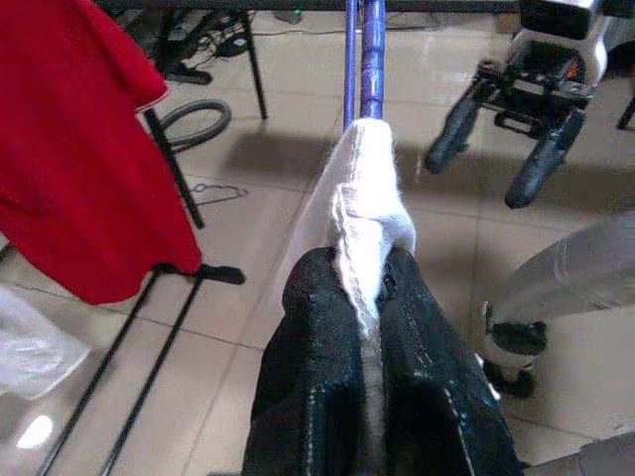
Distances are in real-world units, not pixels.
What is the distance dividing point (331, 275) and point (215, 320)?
3.427 ft

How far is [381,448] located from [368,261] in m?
0.031

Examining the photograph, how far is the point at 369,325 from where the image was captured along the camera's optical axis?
0.222 ft

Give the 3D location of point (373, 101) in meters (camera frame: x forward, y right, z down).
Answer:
(0.104, 0.014, -0.036)

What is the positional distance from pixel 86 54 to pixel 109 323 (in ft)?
2.315

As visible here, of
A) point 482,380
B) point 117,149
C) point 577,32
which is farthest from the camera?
point 117,149

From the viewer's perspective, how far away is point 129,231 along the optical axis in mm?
878

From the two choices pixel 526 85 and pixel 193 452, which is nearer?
pixel 526 85

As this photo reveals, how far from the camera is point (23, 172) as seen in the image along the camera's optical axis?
685mm

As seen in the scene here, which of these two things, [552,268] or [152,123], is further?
[152,123]

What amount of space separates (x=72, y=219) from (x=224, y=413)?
1.737 ft

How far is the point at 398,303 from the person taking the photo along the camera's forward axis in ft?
0.222

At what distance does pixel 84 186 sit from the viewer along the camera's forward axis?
762 mm

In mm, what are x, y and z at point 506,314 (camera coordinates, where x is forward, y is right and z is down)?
(665, 307, 122)

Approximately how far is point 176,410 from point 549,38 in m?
0.983

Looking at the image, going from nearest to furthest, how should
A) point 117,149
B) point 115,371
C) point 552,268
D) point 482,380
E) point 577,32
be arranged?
point 482,380
point 577,32
point 552,268
point 117,149
point 115,371

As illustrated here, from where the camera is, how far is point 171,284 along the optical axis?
114.0 cm

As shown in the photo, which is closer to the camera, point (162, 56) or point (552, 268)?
point (552, 268)

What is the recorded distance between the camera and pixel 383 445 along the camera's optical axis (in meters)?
0.063

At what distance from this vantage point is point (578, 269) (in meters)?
0.489

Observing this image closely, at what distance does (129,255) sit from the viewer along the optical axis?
3.010ft

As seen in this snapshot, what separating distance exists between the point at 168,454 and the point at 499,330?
0.741 meters

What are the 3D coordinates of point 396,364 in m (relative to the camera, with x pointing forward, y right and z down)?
(0.060, 0.011, 0.019)
